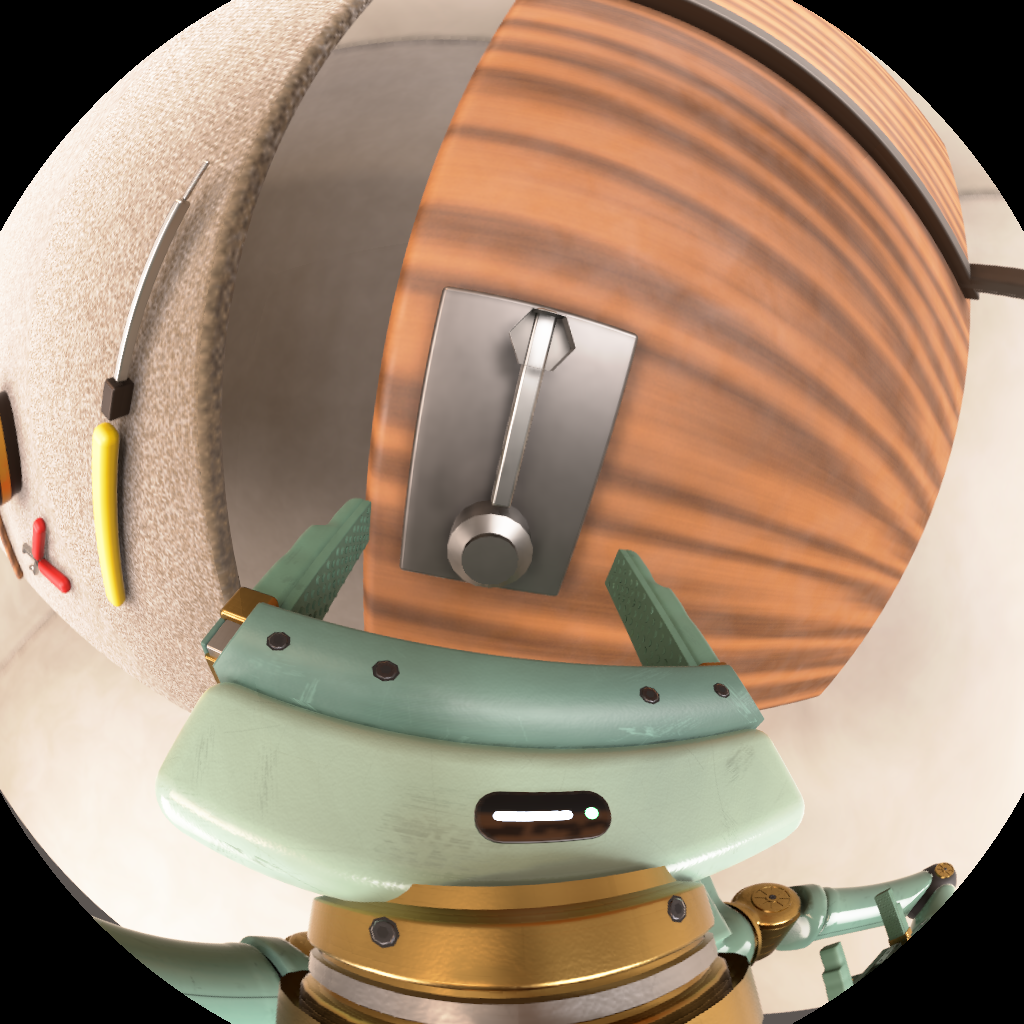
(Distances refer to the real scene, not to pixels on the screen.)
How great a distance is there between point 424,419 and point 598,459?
91 millimetres

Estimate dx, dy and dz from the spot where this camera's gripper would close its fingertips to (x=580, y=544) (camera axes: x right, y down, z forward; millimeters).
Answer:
(49, 5, 61)

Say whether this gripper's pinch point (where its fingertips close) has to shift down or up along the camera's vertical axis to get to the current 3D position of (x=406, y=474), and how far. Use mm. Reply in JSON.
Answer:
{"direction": "up", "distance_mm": 36}

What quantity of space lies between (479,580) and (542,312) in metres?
0.13

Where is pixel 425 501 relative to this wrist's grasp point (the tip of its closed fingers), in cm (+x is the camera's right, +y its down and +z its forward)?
(-3.9, -2.0, 3.3)

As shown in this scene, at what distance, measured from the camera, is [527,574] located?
0.675ft

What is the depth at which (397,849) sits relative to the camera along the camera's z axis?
0.086 feet

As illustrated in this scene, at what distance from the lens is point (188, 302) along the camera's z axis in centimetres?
13.1

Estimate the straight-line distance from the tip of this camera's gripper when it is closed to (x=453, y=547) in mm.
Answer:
31

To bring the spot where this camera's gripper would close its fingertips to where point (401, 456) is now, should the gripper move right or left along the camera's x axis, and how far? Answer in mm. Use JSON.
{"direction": "left", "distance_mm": 54}

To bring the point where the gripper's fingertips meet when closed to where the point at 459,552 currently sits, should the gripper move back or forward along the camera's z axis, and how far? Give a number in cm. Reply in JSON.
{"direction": "forward", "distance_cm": 2.2}

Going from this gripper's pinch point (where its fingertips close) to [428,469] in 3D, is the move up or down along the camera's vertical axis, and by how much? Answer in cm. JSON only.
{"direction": "up", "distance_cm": 3.7}

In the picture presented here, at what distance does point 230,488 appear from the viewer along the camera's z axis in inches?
36.79

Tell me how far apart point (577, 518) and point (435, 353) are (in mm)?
114

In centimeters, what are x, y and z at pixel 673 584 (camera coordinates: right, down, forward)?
(11.6, 5.2, 23.0)

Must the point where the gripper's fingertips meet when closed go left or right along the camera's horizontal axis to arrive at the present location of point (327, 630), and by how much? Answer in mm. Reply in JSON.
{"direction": "left", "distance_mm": 27}

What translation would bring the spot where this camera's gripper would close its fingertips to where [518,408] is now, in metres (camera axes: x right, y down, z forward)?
(0.010, -0.060, -0.002)

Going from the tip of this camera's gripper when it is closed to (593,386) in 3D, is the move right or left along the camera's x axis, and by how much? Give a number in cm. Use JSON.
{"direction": "right", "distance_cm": 4.8}

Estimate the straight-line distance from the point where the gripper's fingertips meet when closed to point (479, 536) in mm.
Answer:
17

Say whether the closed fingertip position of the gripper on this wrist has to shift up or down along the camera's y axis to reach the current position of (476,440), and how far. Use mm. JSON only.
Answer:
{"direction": "up", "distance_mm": 50}
